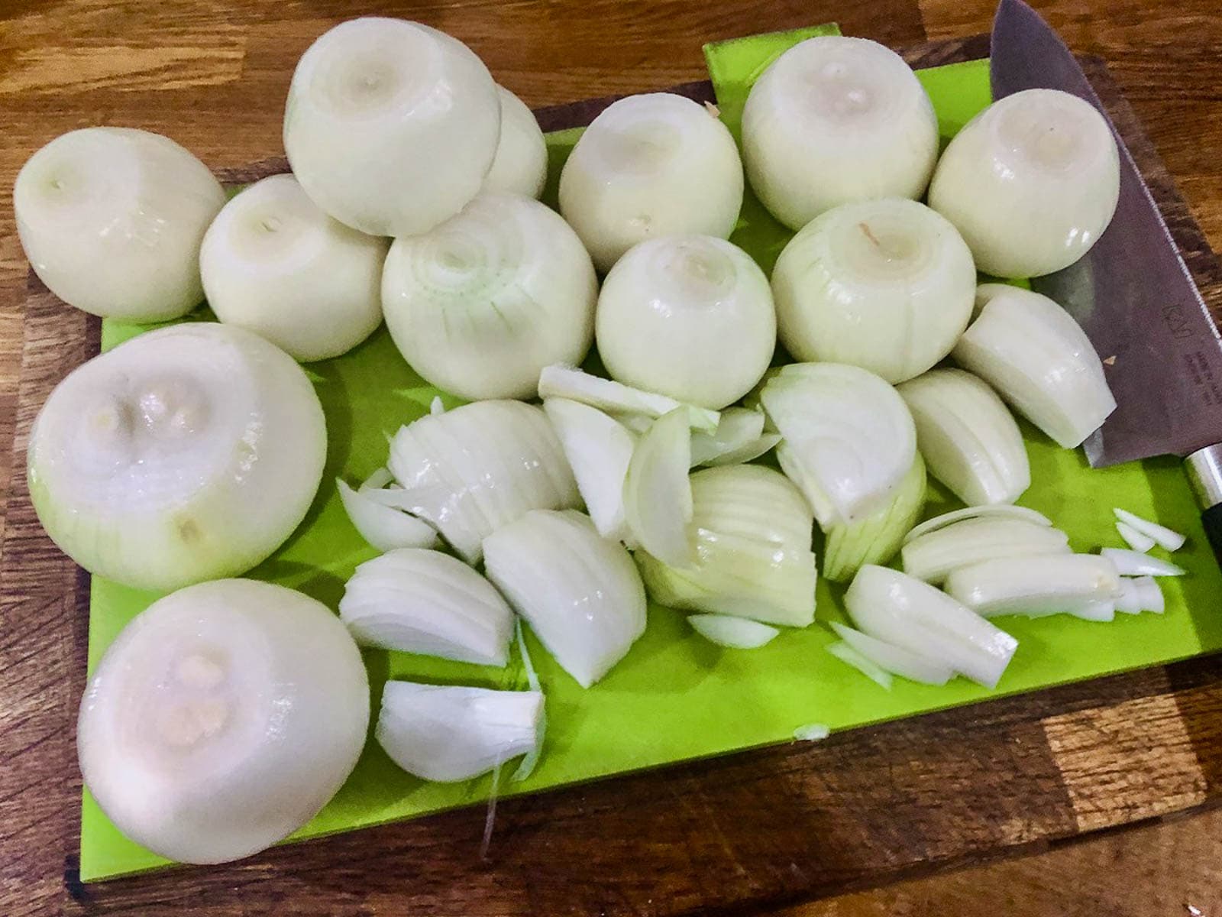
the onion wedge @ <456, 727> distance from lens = 37.9 cm
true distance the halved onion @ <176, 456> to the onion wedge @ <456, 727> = 11.8 cm
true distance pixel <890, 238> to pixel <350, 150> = 17.2 cm
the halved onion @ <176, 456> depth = 38.2 cm
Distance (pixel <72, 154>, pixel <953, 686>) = 34.0 cm
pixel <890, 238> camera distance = 40.5 cm
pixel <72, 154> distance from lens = 42.6 cm
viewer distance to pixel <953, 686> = 39.5 cm
